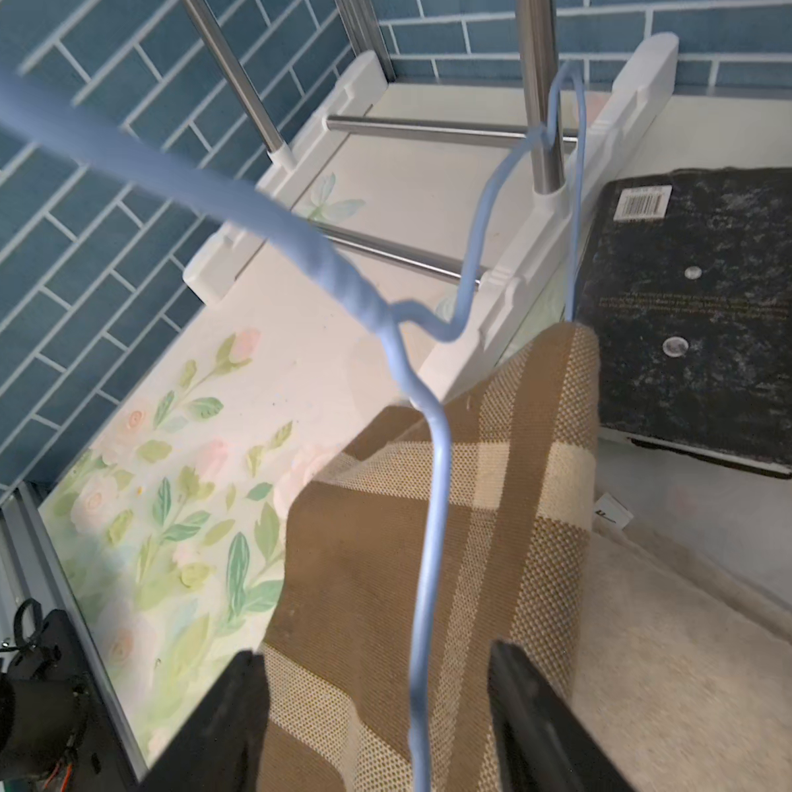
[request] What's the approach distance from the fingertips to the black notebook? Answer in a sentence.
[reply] It's 25.4 centimeters.
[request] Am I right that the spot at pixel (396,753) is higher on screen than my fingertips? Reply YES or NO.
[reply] NO.
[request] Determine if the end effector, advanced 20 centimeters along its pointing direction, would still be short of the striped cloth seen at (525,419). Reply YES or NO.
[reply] NO
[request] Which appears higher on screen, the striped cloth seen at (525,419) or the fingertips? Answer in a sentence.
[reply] The striped cloth seen at (525,419) is higher in the photo.
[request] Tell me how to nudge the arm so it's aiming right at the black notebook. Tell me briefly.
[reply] 23.6 centimeters to the right and 1.8 centimeters up.
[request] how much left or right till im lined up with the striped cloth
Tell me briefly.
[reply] 6.1 centimeters to the right or so.
